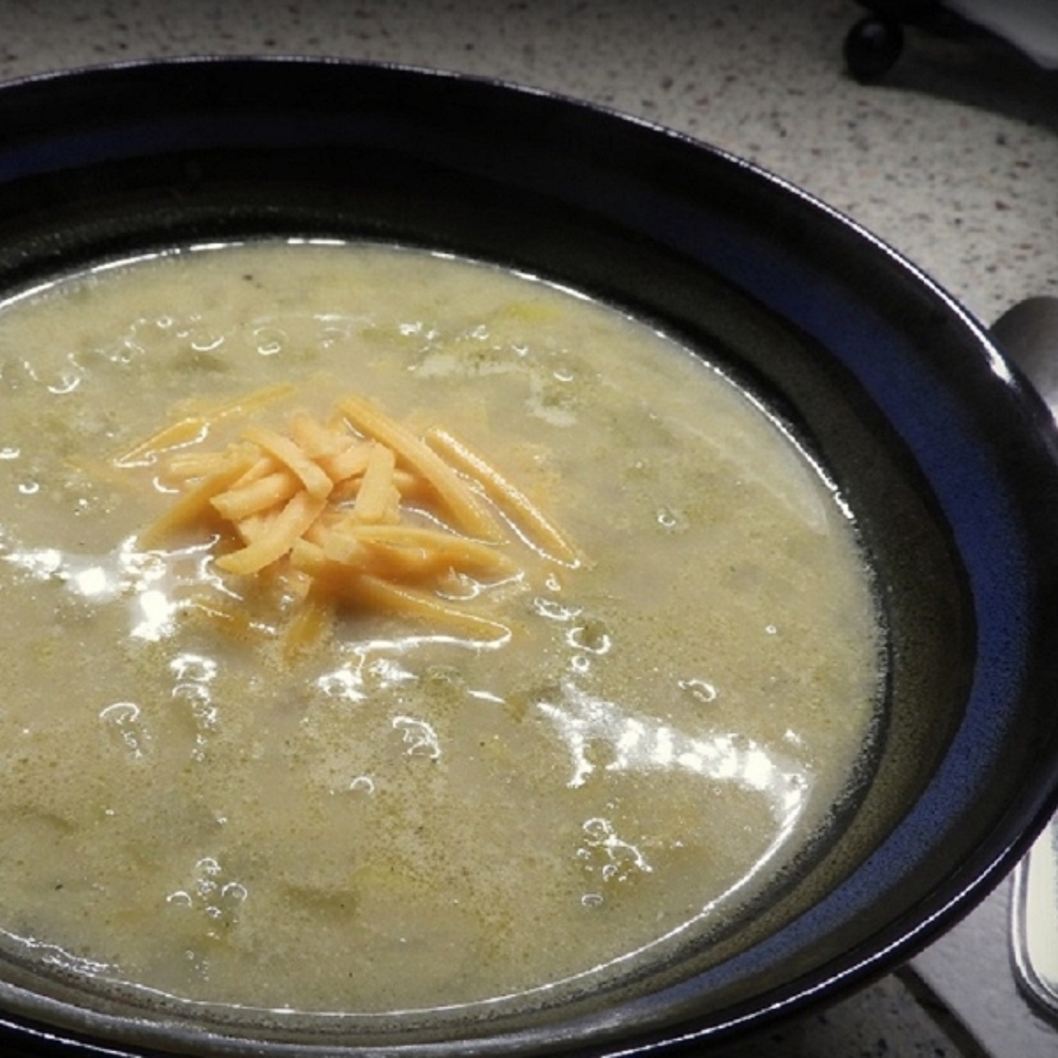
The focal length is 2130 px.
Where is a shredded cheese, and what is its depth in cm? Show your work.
Pixel: (350, 515)
Opposite edges: (113, 462), (575, 561)
Span in the image = sqrt((575 - 113)^2 + (561 - 462)^2) = 472 px
Actual span ≈ 7.2 cm
Distance = focal length * actual span / span in the image = 2130 * 7.2 / 472 = 32.5 cm
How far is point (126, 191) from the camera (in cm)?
38.3
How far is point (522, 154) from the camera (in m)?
0.386
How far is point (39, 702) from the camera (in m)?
0.303
